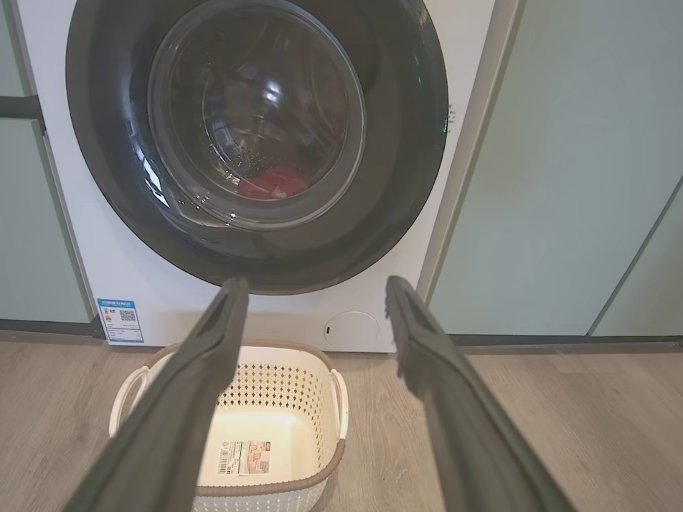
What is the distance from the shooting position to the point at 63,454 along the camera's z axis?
1.754 ft

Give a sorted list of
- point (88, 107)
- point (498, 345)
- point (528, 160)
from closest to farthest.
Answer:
1. point (88, 107)
2. point (528, 160)
3. point (498, 345)

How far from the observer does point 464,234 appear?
63.0 cm

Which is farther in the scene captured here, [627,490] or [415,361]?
[627,490]

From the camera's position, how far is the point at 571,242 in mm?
672

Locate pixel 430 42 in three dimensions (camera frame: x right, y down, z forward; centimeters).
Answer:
(10.8, -26.0, 41.9)

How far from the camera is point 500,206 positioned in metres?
0.607

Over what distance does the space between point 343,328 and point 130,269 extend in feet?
1.343

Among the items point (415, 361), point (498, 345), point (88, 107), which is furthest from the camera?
point (498, 345)

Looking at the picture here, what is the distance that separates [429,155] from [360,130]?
10.4 centimetres

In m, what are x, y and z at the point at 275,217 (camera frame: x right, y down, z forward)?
(-0.107, -0.062, 0.565)

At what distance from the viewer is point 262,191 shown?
1.832 feet

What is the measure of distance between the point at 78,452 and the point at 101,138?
495mm

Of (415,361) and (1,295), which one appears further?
(1,295)

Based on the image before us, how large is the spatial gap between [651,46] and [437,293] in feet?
1.661

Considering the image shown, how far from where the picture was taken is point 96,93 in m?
0.426

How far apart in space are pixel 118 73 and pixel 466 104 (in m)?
0.474

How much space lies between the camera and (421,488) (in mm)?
563

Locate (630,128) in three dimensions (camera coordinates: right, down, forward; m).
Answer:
(0.467, -0.206, 0.562)

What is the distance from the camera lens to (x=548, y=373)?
2.694 feet

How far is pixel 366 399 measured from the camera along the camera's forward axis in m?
0.694

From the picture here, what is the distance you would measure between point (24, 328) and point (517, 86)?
98.1 cm

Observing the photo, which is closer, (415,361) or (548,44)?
(415,361)
